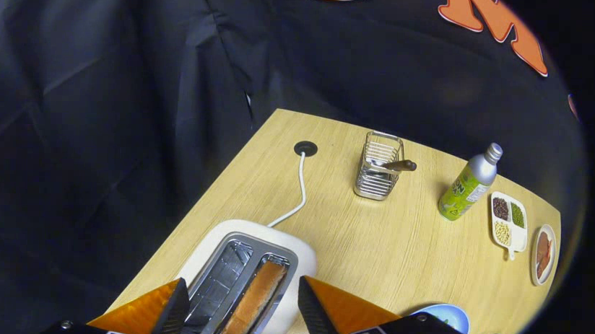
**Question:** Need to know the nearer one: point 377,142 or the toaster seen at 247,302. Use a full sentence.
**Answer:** Between point 377,142 and the toaster seen at 247,302, the lens is nearest to the toaster seen at 247,302.

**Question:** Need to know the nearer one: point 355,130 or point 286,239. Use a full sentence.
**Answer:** Between point 355,130 and point 286,239, the lens is nearest to point 286,239.

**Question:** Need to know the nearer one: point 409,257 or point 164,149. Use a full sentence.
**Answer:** Between point 409,257 and point 164,149, the lens is nearest to point 409,257.

